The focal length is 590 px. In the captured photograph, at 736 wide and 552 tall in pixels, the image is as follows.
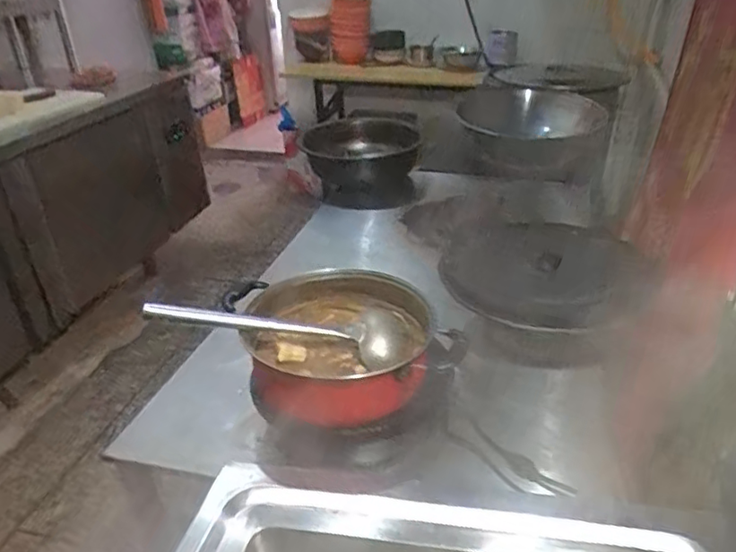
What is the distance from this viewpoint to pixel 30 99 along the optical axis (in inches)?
80.28

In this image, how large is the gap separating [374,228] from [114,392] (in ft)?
3.963

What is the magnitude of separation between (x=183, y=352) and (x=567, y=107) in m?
1.568

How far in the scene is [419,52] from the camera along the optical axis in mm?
2494

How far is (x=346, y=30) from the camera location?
2.449 meters

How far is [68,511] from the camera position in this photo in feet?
5.757

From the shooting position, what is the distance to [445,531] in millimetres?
620

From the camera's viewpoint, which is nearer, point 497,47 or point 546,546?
point 546,546

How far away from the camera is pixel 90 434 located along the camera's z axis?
1933 mm

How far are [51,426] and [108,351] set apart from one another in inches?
13.05

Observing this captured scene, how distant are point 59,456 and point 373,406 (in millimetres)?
1514

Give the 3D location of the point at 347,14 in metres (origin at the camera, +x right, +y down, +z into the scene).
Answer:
(-0.080, -1.054, 2.378)

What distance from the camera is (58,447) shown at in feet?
6.252

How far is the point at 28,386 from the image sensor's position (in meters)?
2.084

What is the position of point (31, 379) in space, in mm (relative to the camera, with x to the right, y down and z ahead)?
(-1146, 355, 2109)

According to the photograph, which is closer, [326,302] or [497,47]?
[326,302]

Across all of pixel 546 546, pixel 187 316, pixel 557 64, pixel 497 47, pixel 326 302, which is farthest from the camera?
pixel 497 47

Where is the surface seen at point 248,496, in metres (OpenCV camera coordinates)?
(-0.131, 0.244, 0.661)

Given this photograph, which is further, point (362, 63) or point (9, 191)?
point (362, 63)

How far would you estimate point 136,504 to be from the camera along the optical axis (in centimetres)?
180.0

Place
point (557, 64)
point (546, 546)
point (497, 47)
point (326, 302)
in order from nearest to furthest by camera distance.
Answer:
1. point (546, 546)
2. point (326, 302)
3. point (557, 64)
4. point (497, 47)

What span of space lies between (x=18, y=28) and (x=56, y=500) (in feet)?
6.014

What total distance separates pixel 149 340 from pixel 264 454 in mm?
1506
